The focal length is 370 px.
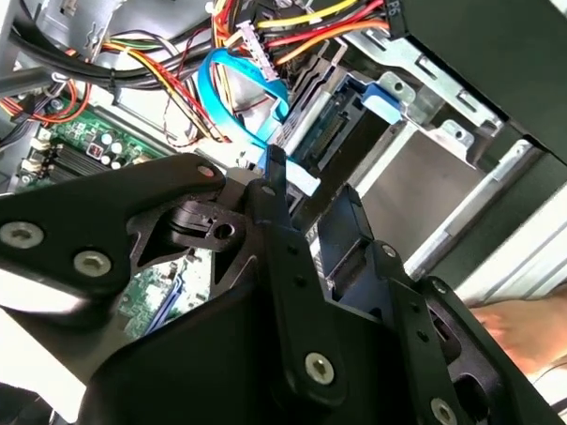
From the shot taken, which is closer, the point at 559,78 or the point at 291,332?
the point at 291,332

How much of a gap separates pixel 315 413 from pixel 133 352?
3.2 cm

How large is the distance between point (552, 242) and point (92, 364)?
445 millimetres

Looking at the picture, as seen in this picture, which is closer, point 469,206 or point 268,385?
point 268,385

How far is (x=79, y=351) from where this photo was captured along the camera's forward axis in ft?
0.207

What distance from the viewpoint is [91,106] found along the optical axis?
0.968 feet

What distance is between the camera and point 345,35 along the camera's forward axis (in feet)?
0.437

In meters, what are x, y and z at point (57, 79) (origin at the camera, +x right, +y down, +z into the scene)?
(-0.151, -0.089, 0.246)

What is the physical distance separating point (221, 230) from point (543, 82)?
13.2cm

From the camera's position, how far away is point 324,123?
0.547 feet

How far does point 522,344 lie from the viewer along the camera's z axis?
0.382m

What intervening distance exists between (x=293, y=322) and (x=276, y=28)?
4.05 inches

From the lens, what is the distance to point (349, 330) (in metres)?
0.086

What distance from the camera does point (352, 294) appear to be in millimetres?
119

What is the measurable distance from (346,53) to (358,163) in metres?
0.052

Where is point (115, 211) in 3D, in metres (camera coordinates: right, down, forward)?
(-0.036, 0.000, 0.080)

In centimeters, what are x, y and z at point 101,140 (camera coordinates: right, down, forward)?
(-14.6, -5.8, 29.8)

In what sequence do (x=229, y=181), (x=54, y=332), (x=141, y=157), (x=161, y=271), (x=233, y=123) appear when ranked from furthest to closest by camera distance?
(x=161, y=271)
(x=141, y=157)
(x=233, y=123)
(x=229, y=181)
(x=54, y=332)

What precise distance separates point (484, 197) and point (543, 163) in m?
0.026

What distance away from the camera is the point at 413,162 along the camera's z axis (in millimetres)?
261

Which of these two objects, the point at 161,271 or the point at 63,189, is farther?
the point at 161,271

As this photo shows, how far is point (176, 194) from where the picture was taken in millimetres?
96

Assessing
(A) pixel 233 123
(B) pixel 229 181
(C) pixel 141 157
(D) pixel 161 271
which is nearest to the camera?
(B) pixel 229 181
